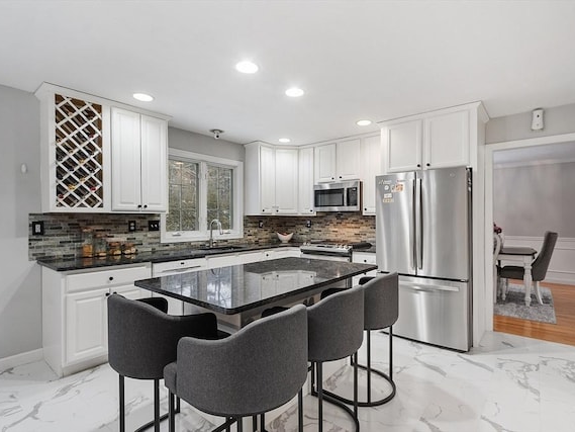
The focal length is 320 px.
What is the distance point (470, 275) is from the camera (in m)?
3.06

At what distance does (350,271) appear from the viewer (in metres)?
2.22

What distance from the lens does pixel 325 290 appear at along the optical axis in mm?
2250

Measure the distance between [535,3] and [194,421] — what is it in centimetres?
307

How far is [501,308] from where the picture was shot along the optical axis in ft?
14.7

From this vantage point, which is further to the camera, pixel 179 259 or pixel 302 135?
pixel 302 135

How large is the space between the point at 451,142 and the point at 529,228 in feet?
15.3

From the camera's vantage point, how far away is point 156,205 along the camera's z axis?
11.3 ft

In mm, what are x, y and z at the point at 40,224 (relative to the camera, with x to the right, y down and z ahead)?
(-2219, 73, 2953)

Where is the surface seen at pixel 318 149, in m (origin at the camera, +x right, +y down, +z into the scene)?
(0.47, -0.99, 4.75)

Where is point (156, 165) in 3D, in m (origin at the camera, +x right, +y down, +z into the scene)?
(-1.39, -0.53, 3.44)

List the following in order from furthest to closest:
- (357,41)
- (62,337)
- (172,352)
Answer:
(62,337)
(357,41)
(172,352)

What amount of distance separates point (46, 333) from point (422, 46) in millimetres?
3745

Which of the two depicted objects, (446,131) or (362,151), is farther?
(362,151)

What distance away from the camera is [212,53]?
2.19 m

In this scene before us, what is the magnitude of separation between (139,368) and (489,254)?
11.6 feet

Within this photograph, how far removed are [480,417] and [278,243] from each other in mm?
3415

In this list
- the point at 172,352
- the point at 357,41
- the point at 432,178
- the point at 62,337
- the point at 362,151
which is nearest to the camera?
the point at 172,352

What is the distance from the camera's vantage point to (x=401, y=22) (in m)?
1.84

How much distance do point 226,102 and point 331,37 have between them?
1.41 metres

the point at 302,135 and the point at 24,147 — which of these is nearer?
the point at 24,147

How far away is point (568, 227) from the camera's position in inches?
237

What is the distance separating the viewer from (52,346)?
275 centimetres
